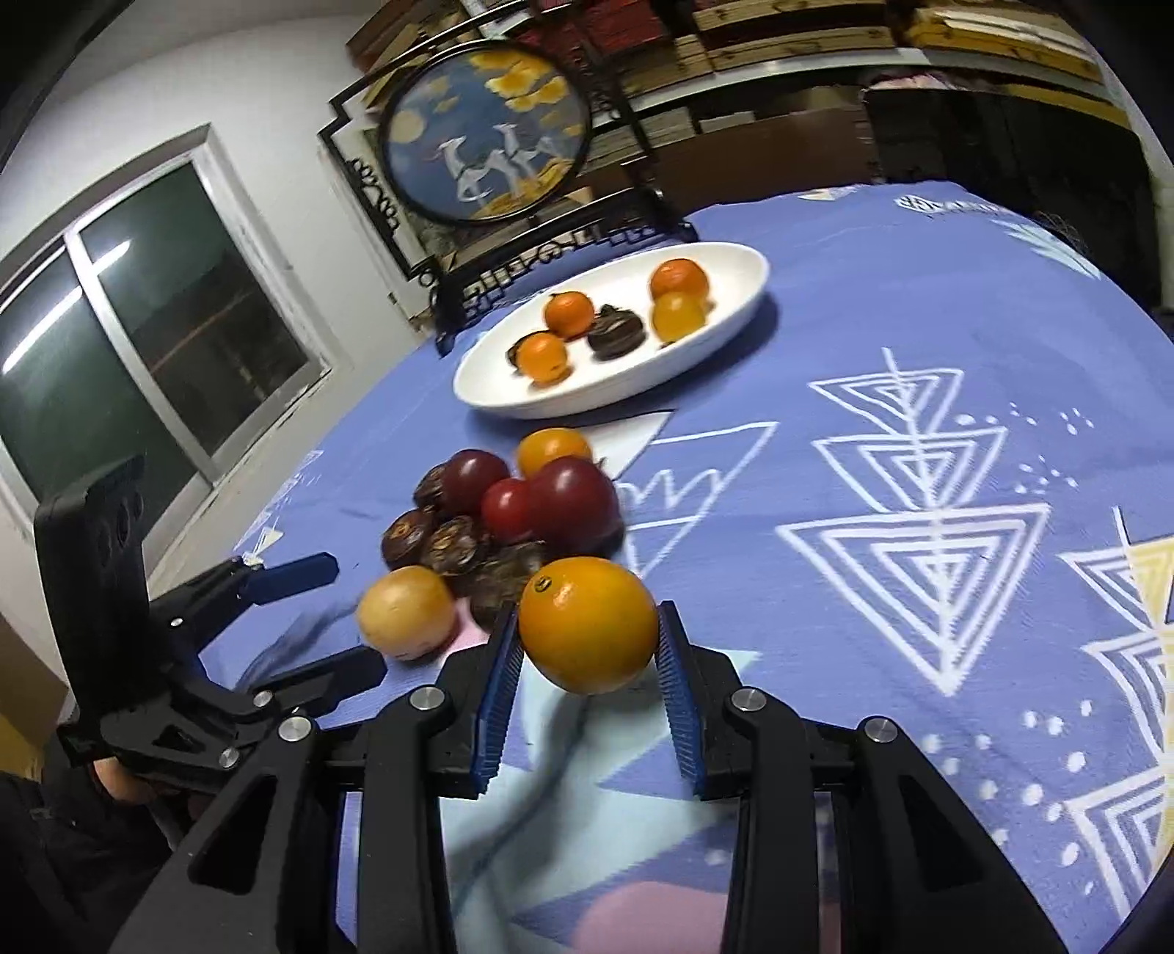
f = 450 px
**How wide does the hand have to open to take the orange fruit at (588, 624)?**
35mm

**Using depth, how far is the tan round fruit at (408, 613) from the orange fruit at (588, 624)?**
98mm

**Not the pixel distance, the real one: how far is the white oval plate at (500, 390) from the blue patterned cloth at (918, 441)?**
296mm

